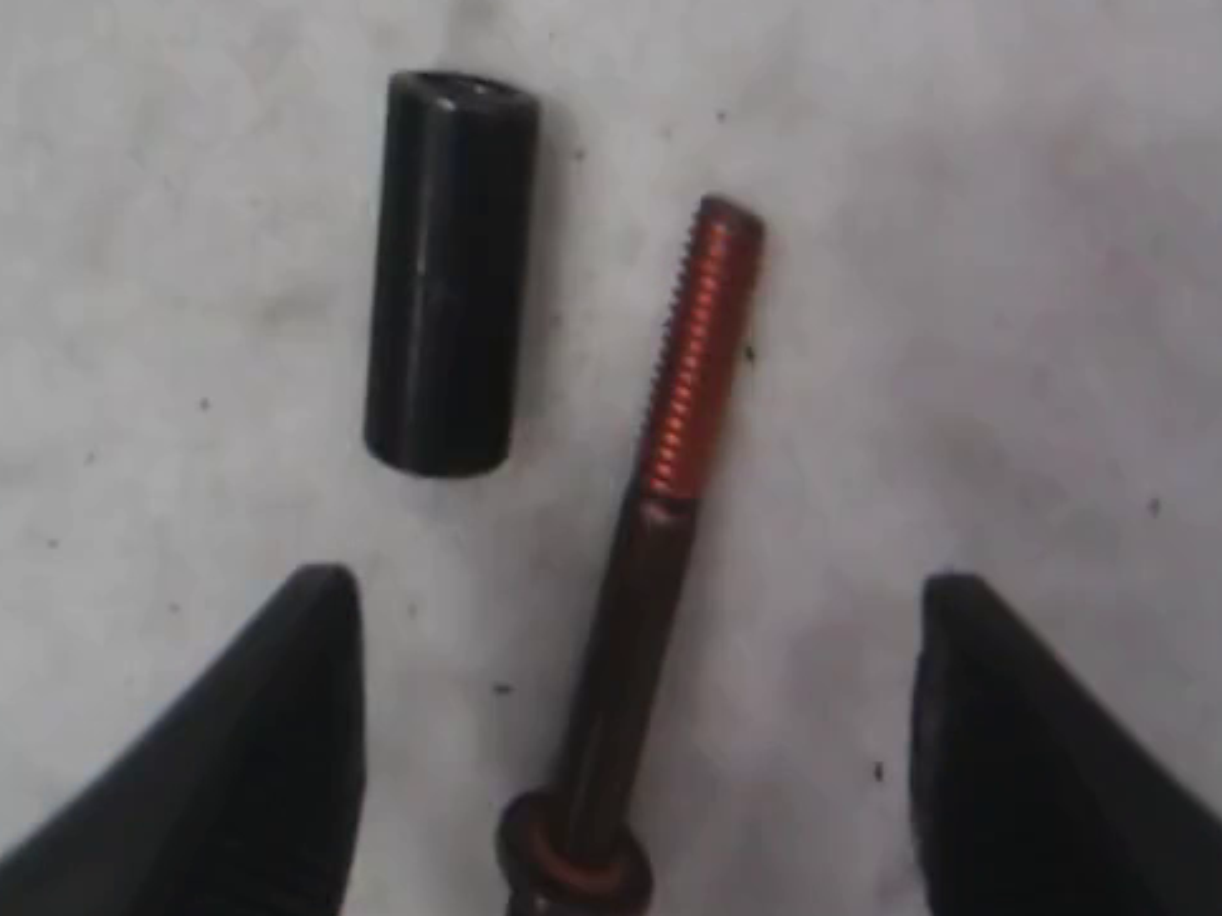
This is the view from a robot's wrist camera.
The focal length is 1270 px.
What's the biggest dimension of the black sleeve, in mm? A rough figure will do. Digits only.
43
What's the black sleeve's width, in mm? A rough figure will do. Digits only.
15
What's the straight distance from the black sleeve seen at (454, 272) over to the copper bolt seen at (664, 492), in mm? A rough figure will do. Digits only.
36
